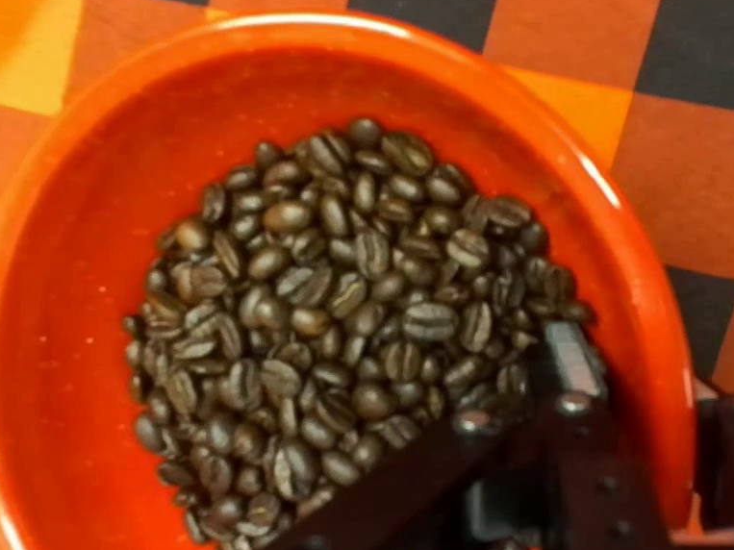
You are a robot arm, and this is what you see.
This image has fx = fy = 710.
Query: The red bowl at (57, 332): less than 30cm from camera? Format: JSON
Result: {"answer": true}
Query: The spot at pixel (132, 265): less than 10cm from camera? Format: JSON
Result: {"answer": false}
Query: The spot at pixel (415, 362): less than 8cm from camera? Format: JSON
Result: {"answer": false}
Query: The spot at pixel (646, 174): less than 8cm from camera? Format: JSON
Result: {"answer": false}
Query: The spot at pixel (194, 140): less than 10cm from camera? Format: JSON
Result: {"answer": false}
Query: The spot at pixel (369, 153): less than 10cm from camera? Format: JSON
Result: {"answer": false}
